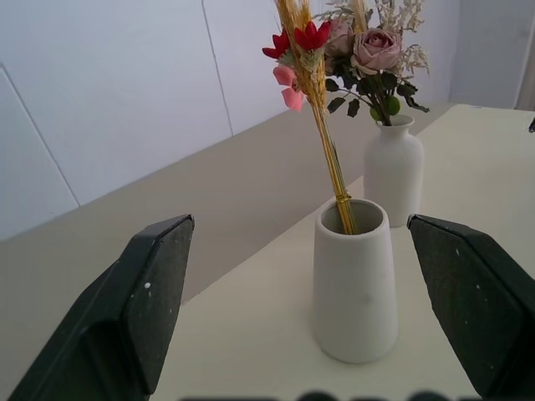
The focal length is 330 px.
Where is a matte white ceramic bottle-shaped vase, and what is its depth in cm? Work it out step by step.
Position in the image: (394, 154)
Edges: (365, 169), (422, 172)
Size in the image = √((422 − 365)² + (172 − 169)²) = 57 px
True size ≈ 7.3 cm
Depth = focal length × true size ÷ size in the image = 330 × 7.3 ÷ 57 = 42.3 cm
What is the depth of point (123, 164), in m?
0.677
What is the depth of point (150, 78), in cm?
66.5
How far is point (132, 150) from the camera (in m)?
0.681
